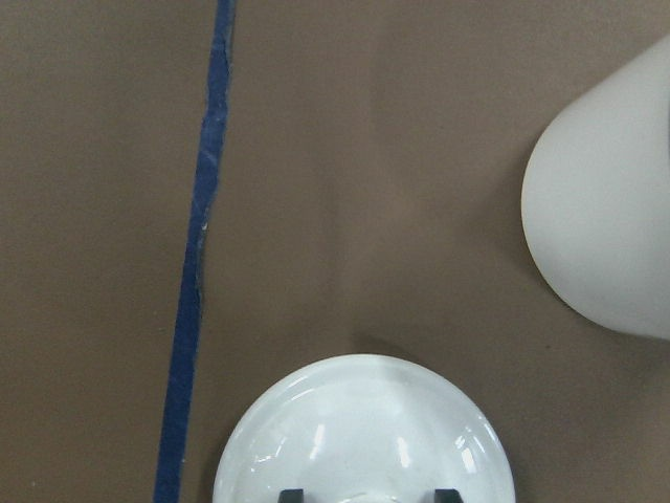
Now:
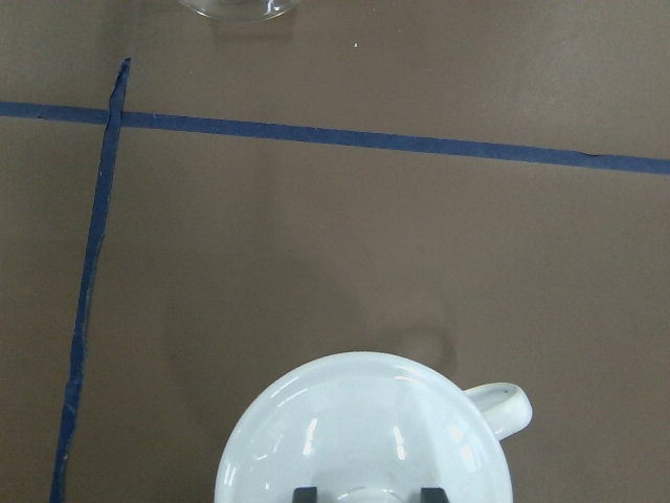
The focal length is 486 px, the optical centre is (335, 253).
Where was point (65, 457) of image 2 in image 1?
[204, 226]
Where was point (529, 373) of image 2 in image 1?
out of view
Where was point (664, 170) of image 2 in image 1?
out of view
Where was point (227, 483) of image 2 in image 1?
moved
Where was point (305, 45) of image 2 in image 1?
out of view
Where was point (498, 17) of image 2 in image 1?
out of view
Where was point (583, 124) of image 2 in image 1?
out of view
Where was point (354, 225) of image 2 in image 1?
out of view
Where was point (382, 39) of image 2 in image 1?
out of view
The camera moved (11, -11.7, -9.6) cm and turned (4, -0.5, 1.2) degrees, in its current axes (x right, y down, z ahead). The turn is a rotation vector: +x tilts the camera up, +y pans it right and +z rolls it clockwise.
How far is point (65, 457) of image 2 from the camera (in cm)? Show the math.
Match in image 1: (204, 226)
Lens distortion: small
Without the rotation = (204, 226) rotated by (-4, 0.5, -1.2) degrees = (209, 263)
Parallax in y = 263 − 457 = -194 px
Pixels from centre = 263 − 253 = 10 px
Depth = (focal length × move down − pixels from centre × move ahead) ÷ parallax = (486 × (-11.7) − 10 × (-9.6)) ÷ (-194) = (-5686.2 − (-96)) ÷ (-194) = -5590.2 ÷ (-194) = 28.8 cm
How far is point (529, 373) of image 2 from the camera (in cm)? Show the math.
Match in image 1: out of view, so can't triangulate
Depth ≈ 29.0 cm
